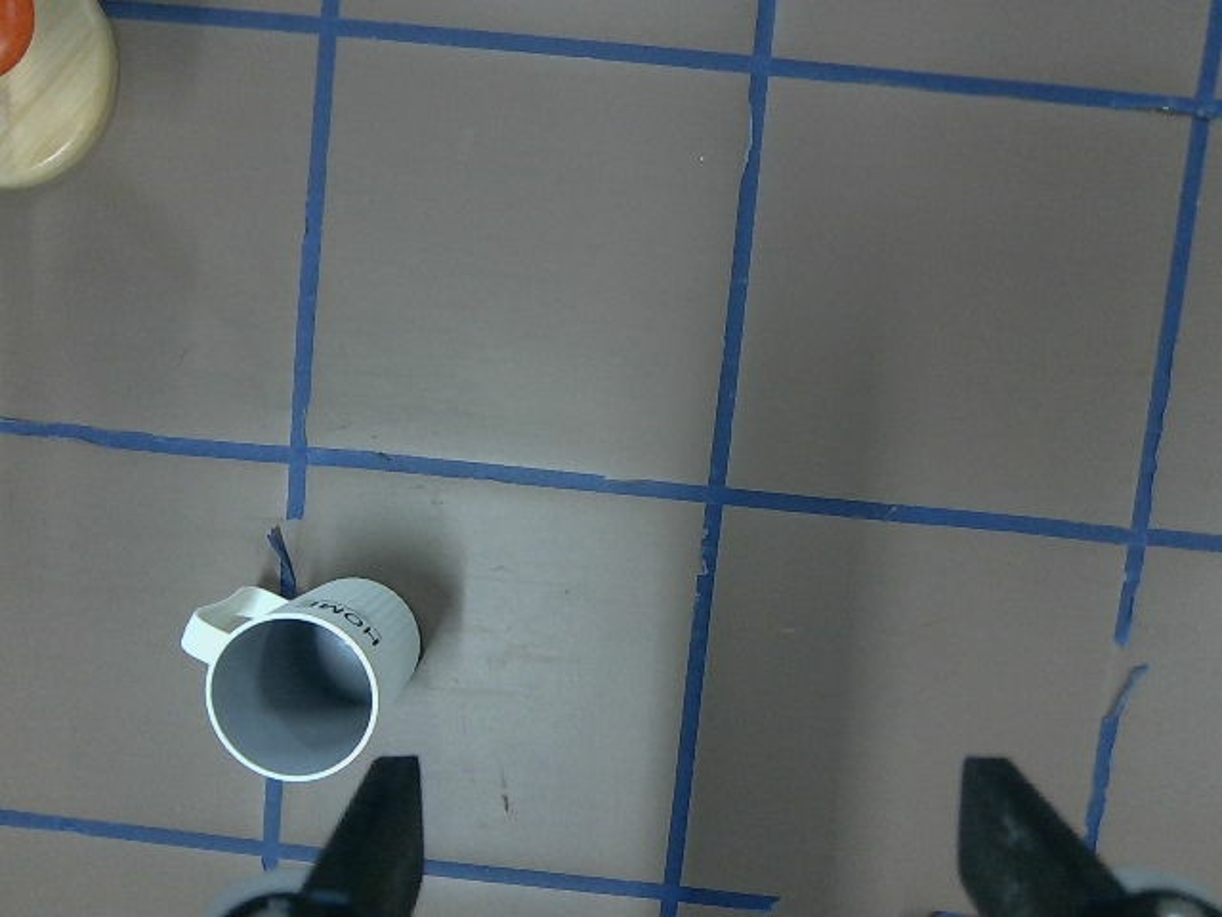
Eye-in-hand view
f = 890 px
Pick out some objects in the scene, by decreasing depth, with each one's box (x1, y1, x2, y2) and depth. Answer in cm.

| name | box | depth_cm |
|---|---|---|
| white mug | [181, 579, 420, 781] | 49.7 |
| round wooden plate | [0, 0, 118, 189] | 47.5 |

